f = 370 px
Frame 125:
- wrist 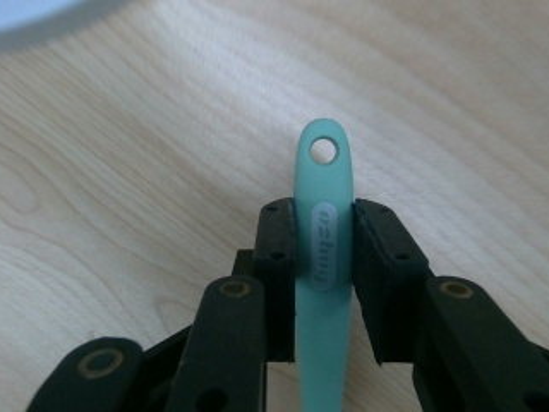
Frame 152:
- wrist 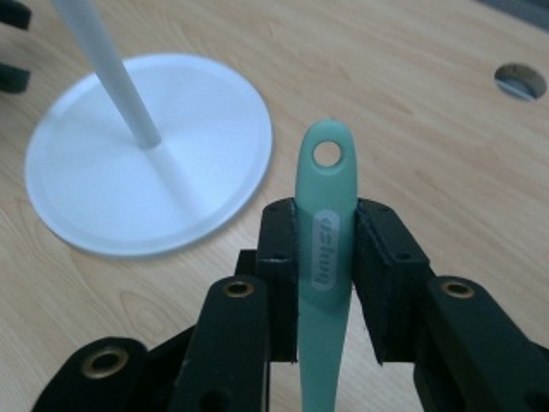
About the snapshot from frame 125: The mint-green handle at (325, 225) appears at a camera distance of 3.9 inches.
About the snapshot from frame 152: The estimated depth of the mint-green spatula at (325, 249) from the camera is 4.1 inches.
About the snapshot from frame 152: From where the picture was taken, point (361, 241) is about 3.7 inches away.
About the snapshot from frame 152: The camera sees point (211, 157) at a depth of 12.4 inches.
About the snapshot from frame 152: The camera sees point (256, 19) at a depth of 16.0 inches.
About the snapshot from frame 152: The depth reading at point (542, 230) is 11.1 inches.
